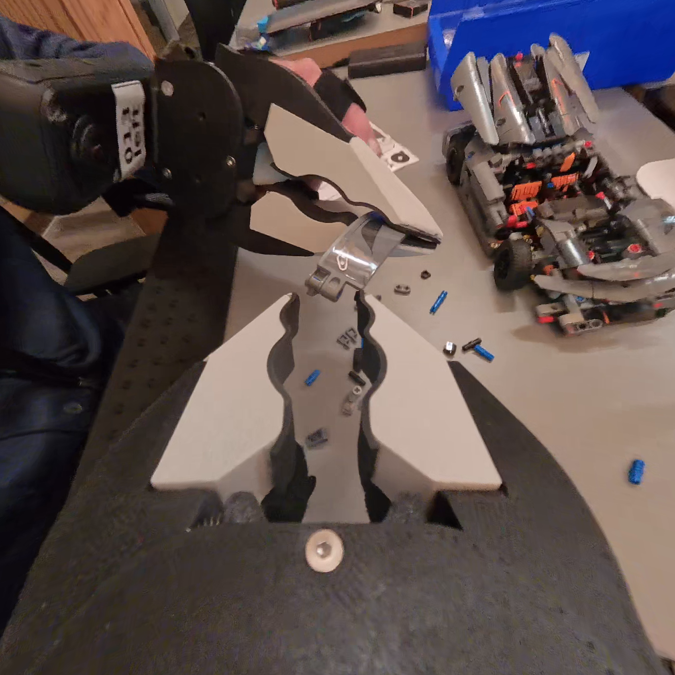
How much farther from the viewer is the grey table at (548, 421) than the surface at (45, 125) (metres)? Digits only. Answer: 0.14
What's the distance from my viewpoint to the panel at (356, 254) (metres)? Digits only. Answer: 0.15
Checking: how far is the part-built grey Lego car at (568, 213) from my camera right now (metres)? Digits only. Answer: 0.27
